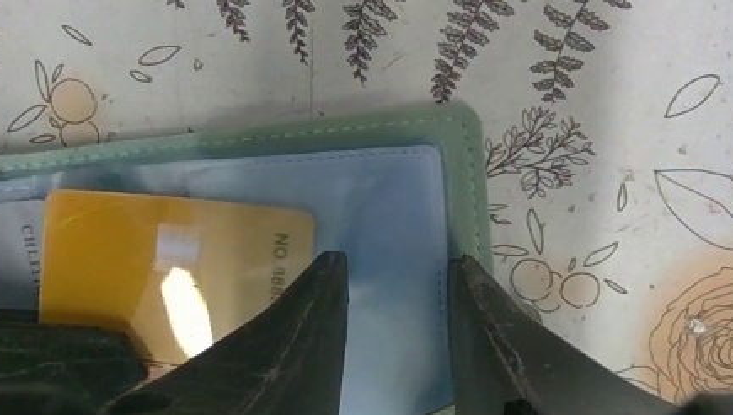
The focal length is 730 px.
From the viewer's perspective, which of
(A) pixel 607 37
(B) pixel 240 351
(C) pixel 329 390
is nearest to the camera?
(B) pixel 240 351

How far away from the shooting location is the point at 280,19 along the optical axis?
148mm

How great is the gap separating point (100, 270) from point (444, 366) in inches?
2.97

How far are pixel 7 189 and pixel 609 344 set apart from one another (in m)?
0.136

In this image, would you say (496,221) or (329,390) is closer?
(329,390)

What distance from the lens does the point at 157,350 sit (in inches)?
6.20

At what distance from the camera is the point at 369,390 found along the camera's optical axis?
16.3 cm

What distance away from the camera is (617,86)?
144mm

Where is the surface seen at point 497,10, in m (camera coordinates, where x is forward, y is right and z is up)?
(0.143, 0.026, 0.039)

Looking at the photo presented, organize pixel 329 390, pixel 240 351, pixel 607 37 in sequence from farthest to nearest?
pixel 607 37 → pixel 329 390 → pixel 240 351

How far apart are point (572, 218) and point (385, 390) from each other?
0.183 feet

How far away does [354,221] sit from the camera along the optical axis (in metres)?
0.155

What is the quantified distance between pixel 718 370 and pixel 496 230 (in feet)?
0.189

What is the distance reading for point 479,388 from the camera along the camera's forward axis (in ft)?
0.319

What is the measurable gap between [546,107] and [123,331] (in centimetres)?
10.0

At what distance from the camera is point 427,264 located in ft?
0.510

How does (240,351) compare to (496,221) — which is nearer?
(240,351)

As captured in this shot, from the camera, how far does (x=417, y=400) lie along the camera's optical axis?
0.162 metres

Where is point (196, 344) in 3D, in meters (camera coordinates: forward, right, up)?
(0.157, -0.036, -0.029)

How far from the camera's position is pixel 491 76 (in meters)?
0.146

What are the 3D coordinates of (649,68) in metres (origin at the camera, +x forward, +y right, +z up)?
(0.142, 0.057, 0.028)

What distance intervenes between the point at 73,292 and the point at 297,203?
0.050m

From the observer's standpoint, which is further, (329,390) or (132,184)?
(132,184)
